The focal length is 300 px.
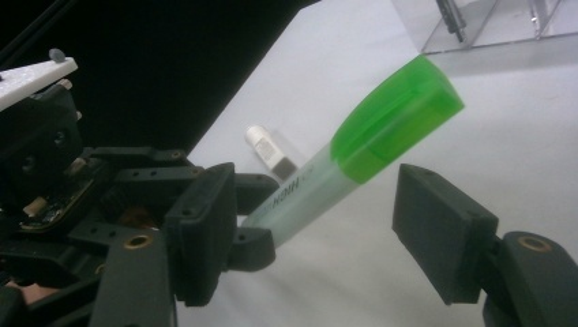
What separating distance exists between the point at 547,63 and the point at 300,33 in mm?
371

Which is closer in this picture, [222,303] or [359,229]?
[359,229]

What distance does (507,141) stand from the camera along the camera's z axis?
0.159 meters

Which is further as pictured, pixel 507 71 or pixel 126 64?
pixel 126 64

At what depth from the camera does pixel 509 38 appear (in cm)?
19.4

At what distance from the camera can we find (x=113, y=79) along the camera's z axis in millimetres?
994

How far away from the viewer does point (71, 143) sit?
0.148 m

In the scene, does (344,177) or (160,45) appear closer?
(344,177)

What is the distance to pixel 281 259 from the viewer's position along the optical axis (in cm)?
21.6

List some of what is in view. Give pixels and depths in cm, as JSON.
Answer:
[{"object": "cap", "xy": [396, 117], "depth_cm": 9.0}]

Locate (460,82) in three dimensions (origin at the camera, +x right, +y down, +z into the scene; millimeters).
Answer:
(120, -57, 205)

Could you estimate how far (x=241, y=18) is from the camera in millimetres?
1196

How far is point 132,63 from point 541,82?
1.127m

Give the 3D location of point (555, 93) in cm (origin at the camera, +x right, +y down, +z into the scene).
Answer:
(14.4, -3.8, 15.8)

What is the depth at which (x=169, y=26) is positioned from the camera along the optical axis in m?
1.058

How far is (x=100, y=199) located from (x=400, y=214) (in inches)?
5.70

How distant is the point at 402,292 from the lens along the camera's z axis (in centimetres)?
14.9

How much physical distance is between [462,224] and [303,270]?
14.3 centimetres
